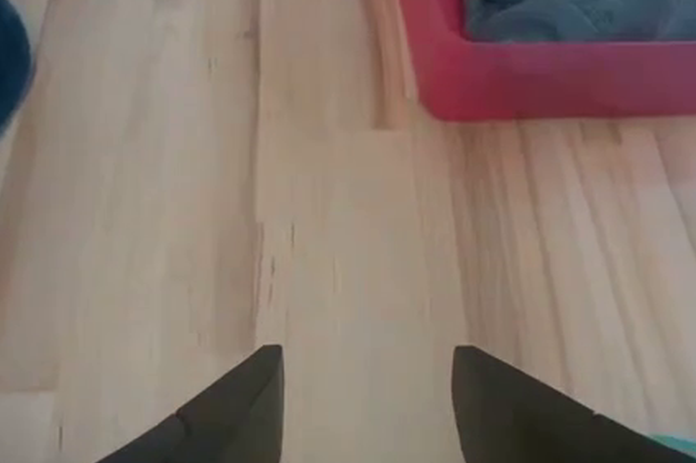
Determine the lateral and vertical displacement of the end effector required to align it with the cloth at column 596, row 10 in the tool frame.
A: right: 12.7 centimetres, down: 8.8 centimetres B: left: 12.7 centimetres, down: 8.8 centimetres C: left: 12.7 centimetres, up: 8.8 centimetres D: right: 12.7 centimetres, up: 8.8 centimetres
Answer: D
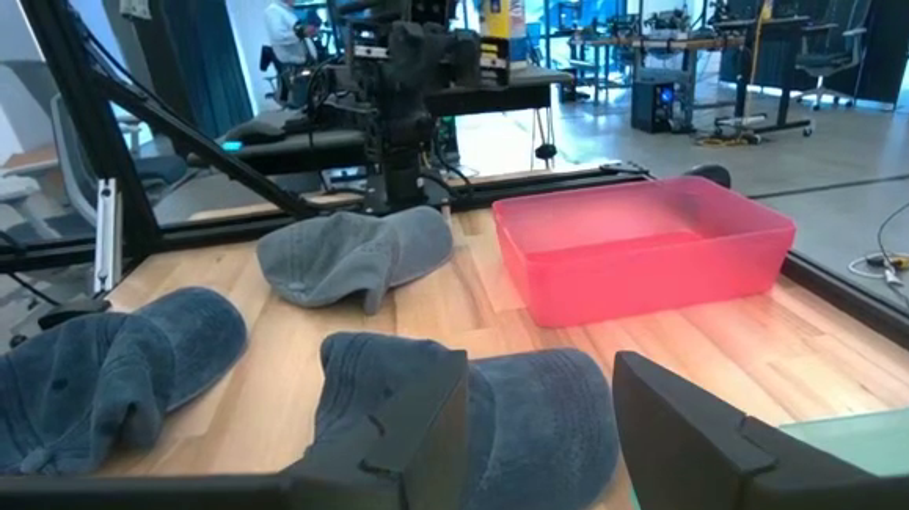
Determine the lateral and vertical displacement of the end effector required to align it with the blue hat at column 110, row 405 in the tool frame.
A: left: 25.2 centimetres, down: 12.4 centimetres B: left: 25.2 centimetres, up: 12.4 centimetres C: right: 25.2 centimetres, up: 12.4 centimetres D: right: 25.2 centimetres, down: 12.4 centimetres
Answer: A
